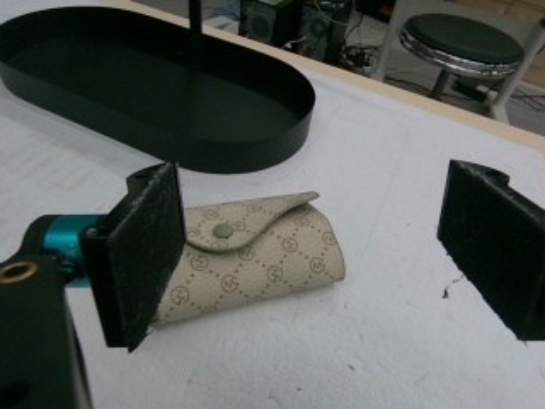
Question: distance from camera to the tray seen at (177, 145)? No need to be exact.
Answer: 26 centimeters.

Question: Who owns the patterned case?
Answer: The photo can't tell.

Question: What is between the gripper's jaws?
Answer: A beige patterned case with a flap is lying between the jaws.

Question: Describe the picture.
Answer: A gripper's two black jaws are open around a beige patterned case on a white surface, with a black oval tray behind it and a round stool in the background.

